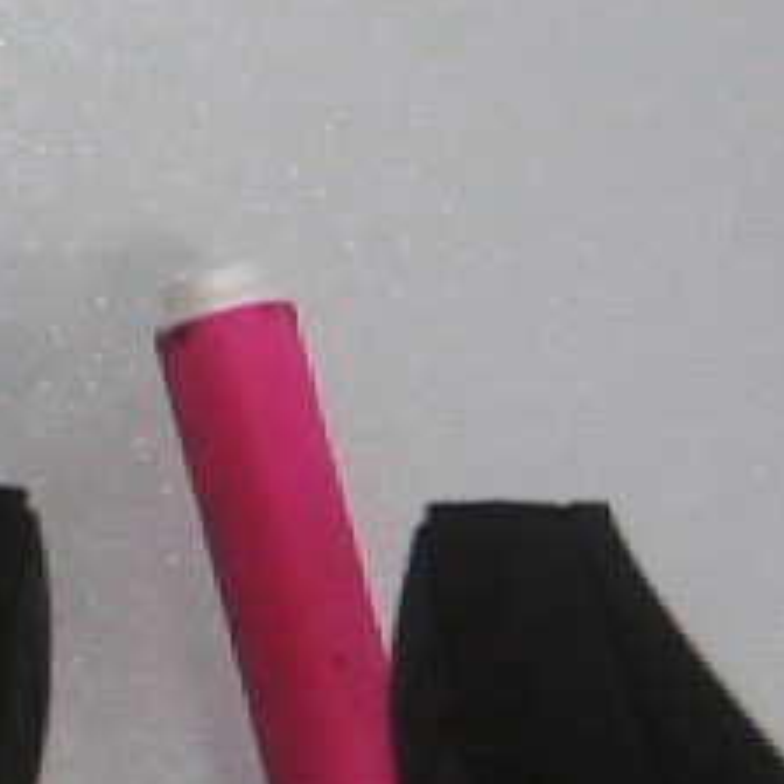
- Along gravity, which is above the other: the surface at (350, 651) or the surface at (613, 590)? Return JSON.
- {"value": "surface at (613, 590)"}
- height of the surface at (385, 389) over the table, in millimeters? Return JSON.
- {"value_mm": 0}
